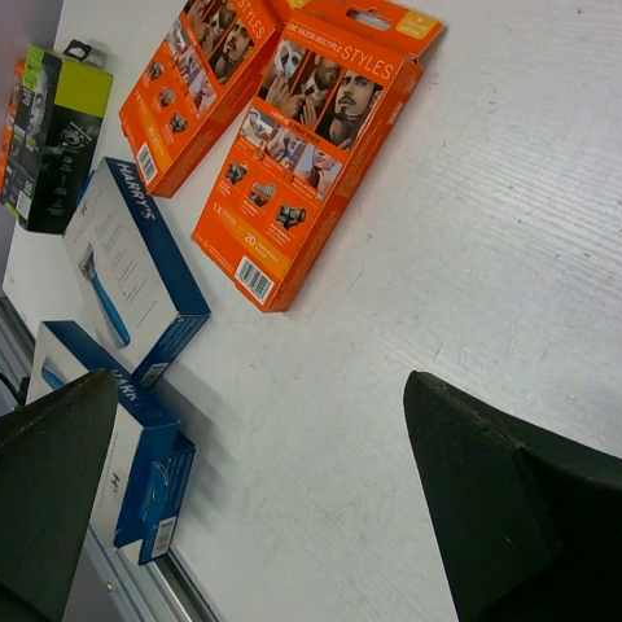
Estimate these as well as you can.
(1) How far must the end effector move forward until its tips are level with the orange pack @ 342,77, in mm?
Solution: 213mm
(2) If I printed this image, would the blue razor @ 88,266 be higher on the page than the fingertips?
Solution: Yes
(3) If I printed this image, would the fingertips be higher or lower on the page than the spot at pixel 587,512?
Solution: Higher
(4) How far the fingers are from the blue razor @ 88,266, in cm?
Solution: 38.0cm
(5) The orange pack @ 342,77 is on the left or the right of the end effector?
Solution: Right
